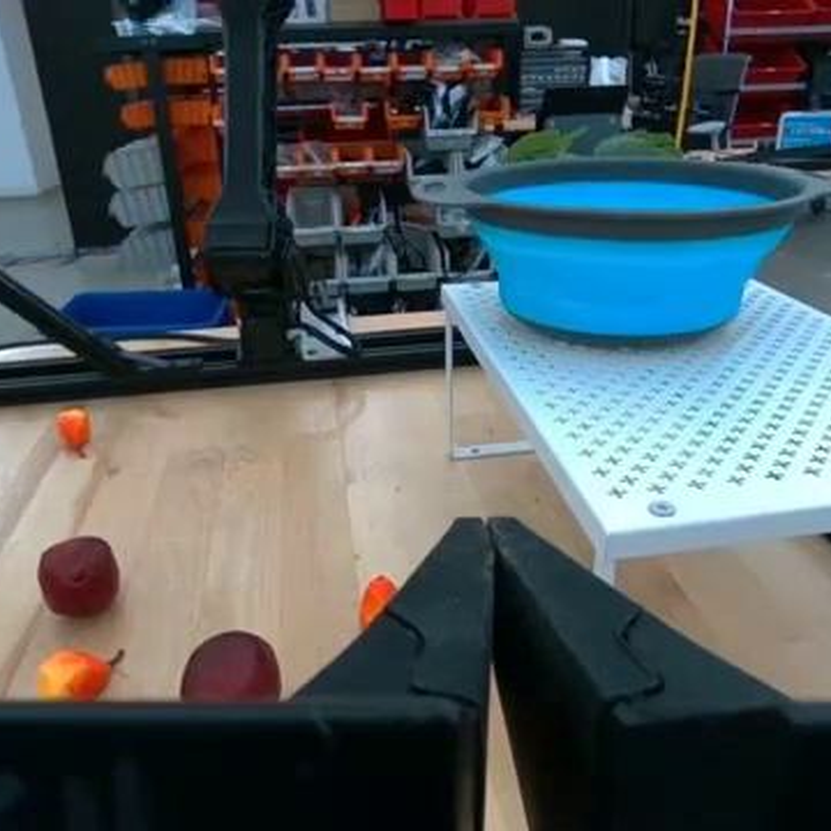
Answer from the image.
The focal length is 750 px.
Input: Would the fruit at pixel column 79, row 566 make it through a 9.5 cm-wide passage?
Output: Yep
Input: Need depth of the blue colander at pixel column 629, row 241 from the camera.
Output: 36.0 cm
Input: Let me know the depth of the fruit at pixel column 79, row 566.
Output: 42.4 cm
